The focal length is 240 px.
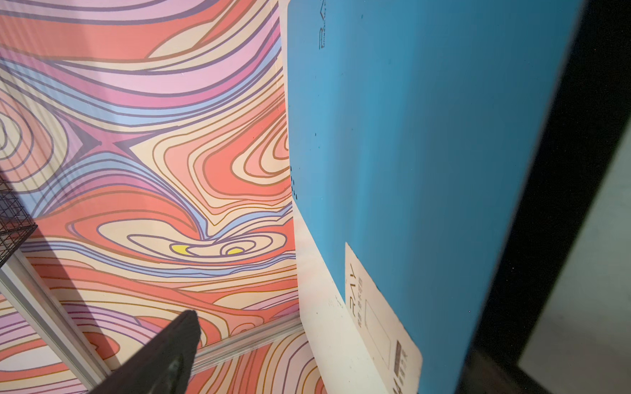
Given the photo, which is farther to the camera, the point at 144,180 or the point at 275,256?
the point at 275,256

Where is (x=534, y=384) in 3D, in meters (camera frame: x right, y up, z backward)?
(0.056, -0.045, -0.063)

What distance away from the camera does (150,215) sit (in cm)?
43.6

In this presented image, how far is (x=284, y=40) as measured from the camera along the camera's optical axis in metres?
0.33

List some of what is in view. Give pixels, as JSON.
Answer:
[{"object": "white label", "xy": [380, 323]}]

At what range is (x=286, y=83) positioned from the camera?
1.212 ft

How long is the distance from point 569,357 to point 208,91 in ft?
1.46

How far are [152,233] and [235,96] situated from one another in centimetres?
28.9

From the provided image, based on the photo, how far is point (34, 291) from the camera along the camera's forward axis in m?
0.39

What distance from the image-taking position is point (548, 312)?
0.09 meters

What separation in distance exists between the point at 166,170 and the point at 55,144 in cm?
14.3

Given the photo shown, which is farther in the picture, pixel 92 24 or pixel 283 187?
pixel 283 187

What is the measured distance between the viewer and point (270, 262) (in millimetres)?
582

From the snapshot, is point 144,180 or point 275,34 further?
point 144,180

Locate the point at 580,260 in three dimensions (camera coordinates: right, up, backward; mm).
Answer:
(88, -19, -81)

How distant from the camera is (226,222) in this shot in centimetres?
49.4

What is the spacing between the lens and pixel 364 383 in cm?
29.5

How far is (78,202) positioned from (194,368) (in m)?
0.45
